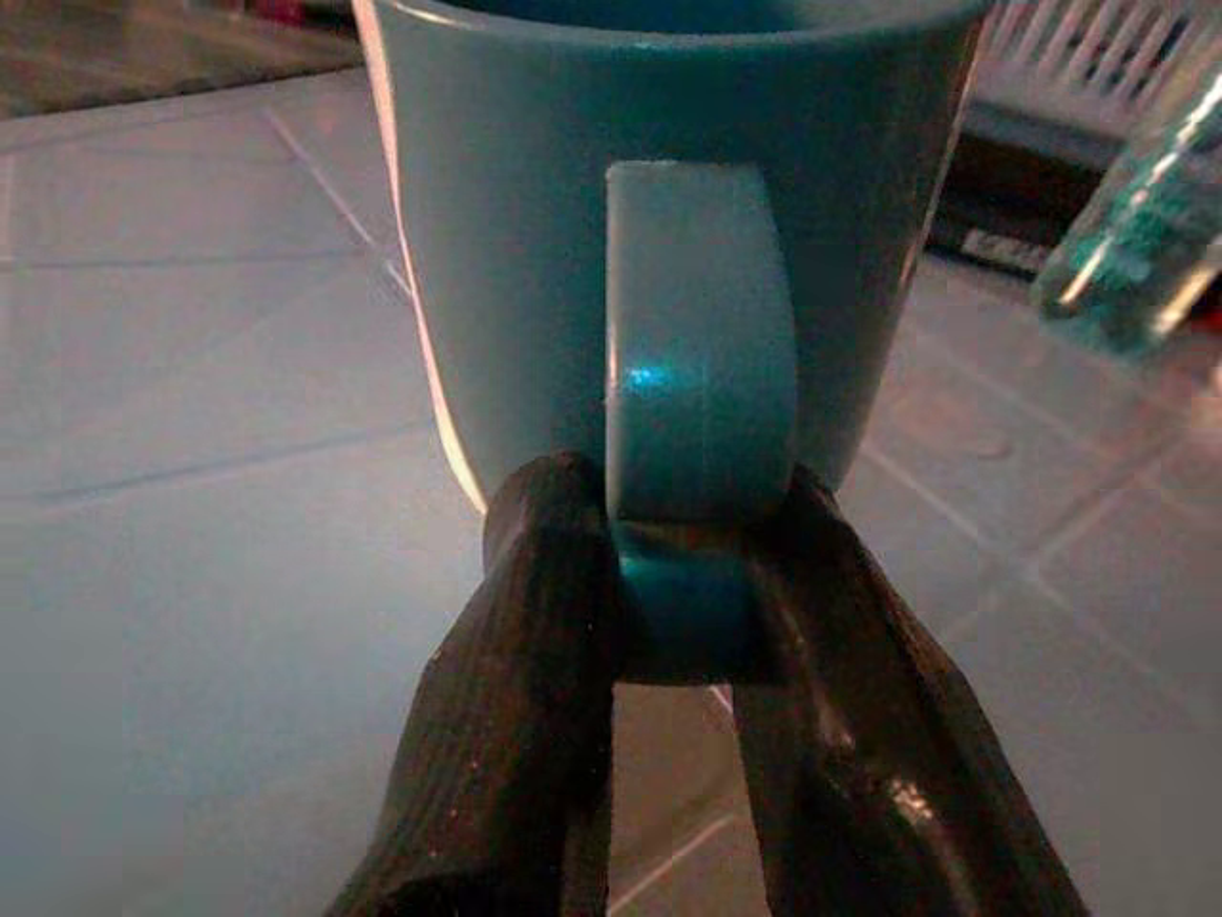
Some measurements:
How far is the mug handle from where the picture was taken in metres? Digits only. 0.062
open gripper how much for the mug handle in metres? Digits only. 0.015
